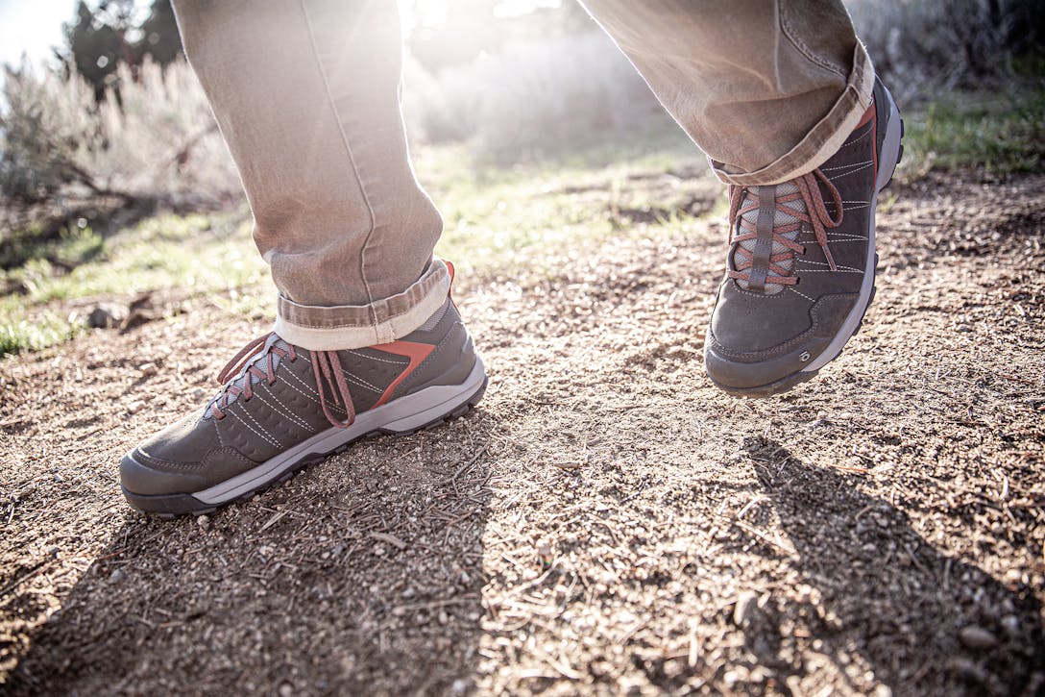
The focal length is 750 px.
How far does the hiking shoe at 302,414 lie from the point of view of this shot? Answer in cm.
57.8 cm
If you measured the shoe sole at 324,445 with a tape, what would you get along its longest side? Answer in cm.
28.9 cm
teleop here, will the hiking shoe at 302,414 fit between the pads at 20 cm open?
yes
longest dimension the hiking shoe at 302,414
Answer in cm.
28.6 cm
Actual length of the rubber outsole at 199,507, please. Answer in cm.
26.2 cm
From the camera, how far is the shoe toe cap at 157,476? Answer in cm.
54.2 cm
